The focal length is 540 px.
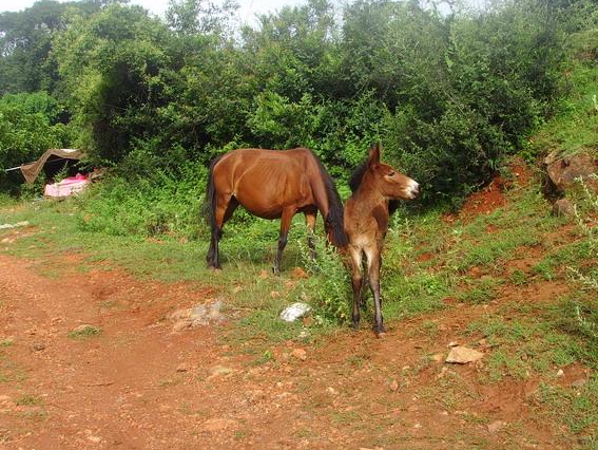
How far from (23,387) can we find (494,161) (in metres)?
7.07

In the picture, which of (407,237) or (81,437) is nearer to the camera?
(81,437)

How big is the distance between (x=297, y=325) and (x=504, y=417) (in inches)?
101

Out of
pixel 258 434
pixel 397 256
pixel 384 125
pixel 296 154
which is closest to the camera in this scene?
pixel 258 434

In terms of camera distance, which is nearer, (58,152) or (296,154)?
(296,154)

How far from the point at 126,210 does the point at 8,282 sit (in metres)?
5.08

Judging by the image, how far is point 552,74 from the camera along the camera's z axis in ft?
28.9

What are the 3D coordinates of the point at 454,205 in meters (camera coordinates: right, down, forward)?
(2.52, -0.32, 8.66)

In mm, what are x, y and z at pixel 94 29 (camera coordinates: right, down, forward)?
(-5821, -5586, 15735)

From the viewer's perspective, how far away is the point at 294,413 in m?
4.05

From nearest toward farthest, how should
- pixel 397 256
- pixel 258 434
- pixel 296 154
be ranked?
1. pixel 258 434
2. pixel 397 256
3. pixel 296 154

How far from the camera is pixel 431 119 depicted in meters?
9.42

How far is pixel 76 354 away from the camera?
5.60 metres

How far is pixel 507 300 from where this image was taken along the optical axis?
520cm

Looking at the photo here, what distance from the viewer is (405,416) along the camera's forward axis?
3.79m

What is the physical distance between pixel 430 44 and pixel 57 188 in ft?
44.3

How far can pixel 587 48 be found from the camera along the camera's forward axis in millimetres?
10206

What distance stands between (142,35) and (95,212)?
16.5ft

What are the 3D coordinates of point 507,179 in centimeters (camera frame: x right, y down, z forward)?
(327, -72, 829)

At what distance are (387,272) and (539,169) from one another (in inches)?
132

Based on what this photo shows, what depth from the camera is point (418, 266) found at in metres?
6.79

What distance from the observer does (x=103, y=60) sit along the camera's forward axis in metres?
14.9

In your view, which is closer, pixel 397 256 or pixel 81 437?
pixel 81 437
